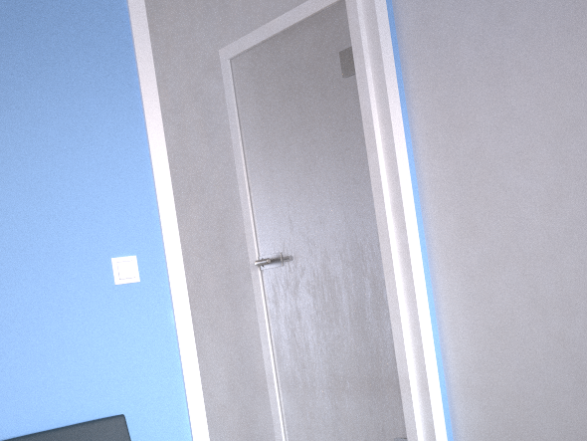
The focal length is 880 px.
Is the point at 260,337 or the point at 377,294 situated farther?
the point at 260,337

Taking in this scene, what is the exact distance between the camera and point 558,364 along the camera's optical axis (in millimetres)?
2818

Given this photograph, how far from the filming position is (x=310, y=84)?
3.61 meters

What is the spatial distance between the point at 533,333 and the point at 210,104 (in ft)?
7.48

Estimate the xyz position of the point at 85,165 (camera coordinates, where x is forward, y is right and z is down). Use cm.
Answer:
(262, -61, -16)

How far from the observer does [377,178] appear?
10.9ft

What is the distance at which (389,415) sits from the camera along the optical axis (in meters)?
3.37

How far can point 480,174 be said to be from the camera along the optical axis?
3.06 m

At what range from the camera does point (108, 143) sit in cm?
267

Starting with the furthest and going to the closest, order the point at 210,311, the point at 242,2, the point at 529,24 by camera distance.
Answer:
the point at 210,311 > the point at 242,2 > the point at 529,24

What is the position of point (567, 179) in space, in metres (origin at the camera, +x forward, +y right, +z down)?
(2.75, 0.85, -0.13)

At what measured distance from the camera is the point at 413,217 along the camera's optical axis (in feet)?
10.8

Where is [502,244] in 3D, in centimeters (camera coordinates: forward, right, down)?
(299, 71, 8)

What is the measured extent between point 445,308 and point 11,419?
5.26 ft

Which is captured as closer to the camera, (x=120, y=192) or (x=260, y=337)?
(x=120, y=192)

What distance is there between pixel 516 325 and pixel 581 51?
904 millimetres

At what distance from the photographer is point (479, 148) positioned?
3054 mm

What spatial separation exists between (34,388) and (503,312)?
61.5 inches

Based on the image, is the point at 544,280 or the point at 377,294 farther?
the point at 377,294

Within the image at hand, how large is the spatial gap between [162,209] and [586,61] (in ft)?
4.42

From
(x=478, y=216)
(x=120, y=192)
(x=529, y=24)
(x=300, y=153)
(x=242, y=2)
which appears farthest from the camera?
(x=242, y=2)

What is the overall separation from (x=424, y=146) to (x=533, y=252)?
24.7 inches

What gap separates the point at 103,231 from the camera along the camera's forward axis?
103 inches
